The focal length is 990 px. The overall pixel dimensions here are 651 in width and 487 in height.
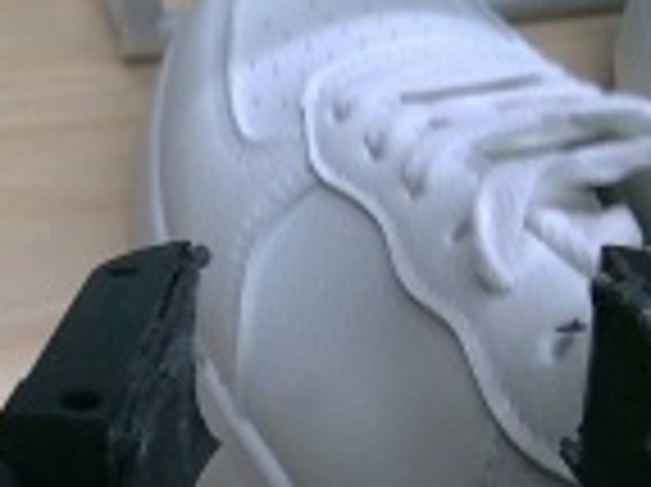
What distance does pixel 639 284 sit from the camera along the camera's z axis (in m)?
0.098

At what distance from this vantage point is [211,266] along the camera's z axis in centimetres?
19.3

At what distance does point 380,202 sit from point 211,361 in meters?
0.051

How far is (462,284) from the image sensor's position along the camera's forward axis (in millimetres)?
147

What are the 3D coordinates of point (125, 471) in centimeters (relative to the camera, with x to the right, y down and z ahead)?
(-1.5, 1.7, 7.4)

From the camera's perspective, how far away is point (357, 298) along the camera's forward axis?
0.164 m

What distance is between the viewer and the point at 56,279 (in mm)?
236

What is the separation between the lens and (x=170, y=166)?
0.215 metres

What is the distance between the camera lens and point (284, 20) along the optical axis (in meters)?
0.221

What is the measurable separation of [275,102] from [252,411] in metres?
0.063

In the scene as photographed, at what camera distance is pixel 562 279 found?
133 millimetres

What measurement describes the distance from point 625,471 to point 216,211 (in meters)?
0.118

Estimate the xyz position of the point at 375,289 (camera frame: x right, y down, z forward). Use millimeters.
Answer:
(8, 8, 161)

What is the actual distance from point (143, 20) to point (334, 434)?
0.160 m

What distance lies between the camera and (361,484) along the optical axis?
158 millimetres

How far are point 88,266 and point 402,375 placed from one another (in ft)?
0.369

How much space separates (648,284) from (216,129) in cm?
12.3

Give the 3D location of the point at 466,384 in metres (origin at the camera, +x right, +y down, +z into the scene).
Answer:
(0.020, 0.020, 0.142)
